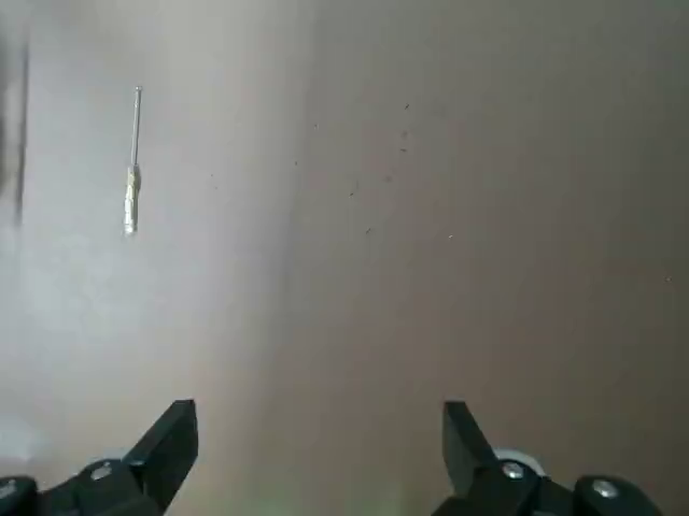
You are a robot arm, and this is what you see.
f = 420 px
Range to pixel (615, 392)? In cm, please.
About 60.0 cm

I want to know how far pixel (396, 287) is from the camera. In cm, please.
About 58.4 cm

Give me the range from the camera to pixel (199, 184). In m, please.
About 0.569 m

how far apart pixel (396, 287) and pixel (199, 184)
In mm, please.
About 306 mm

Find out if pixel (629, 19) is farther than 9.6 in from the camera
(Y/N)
Y

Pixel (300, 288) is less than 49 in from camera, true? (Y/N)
Y

